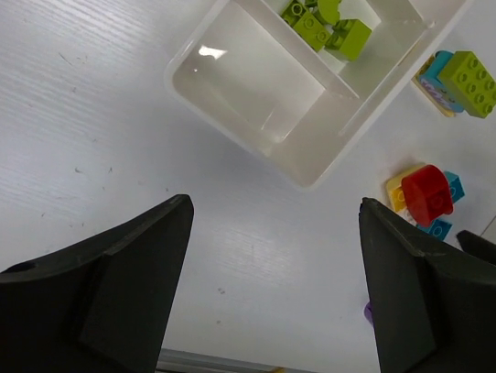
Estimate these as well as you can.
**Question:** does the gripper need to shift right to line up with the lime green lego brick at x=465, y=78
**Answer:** Yes.

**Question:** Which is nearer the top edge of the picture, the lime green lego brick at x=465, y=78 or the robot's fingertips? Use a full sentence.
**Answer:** The lime green lego brick at x=465, y=78 is nearer the top of the picture than the robot's fingertips.

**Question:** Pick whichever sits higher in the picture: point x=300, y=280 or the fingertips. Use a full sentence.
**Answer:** In the picture, the fingertips appear higher than point x=300, y=280.

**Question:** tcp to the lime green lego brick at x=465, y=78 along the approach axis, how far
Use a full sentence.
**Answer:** Only counting the approach direction, the lime green lego brick at x=465, y=78 is forward of the fingertip plane by 188 mm.

